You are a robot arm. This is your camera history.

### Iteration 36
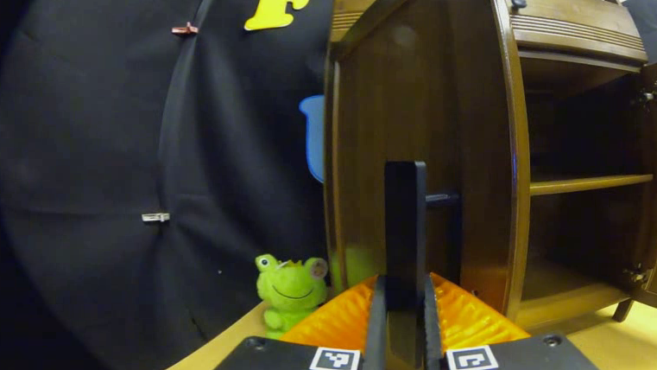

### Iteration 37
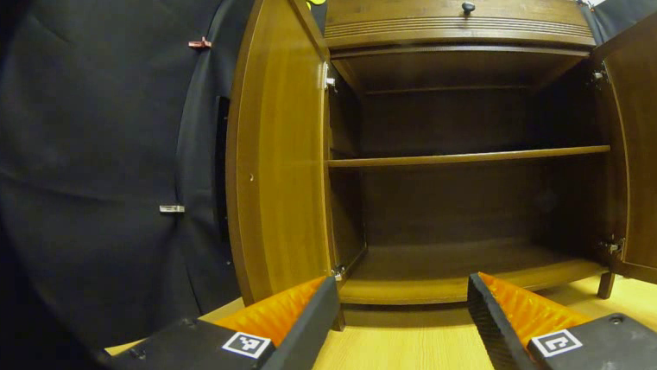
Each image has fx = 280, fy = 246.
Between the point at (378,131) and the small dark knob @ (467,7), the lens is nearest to the small dark knob @ (467,7).
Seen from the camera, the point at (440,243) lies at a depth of 30.2 inches.
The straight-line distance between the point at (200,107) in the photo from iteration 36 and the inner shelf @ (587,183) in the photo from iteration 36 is 41.1 inches.
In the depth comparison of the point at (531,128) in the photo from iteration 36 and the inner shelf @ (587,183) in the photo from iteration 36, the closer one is the inner shelf @ (587,183) in the photo from iteration 36.
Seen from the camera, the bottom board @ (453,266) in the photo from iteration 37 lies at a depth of 23.6 inches.
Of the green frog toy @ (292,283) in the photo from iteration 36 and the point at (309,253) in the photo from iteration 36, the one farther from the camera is the point at (309,253) in the photo from iteration 36.
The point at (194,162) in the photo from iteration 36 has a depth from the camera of 33.8 inches.
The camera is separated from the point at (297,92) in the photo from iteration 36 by 32.4 inches.
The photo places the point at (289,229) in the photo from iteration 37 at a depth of 11.9 inches.
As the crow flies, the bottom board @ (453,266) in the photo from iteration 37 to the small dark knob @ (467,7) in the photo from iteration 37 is 25.8 inches.
